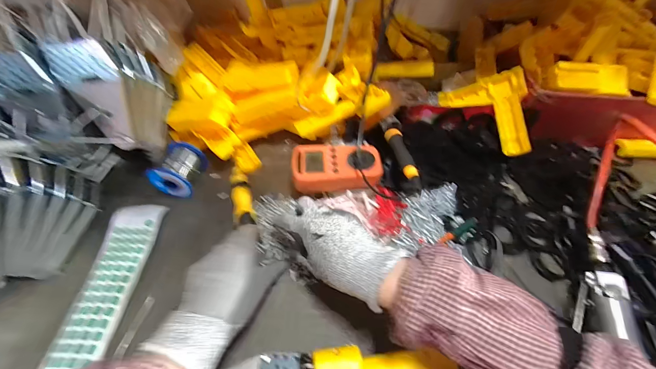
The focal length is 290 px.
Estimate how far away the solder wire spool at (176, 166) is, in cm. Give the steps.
Endpoints: (190, 144), (164, 193)
Actual size ≈ 8.8 cm
Apparent size = sqrt((190 - 164)^2 + (193 - 144)^2) = 55 px
Depth = focal length * actual size / apparent size = 290 * 8.8 / 55 = 46.4 cm
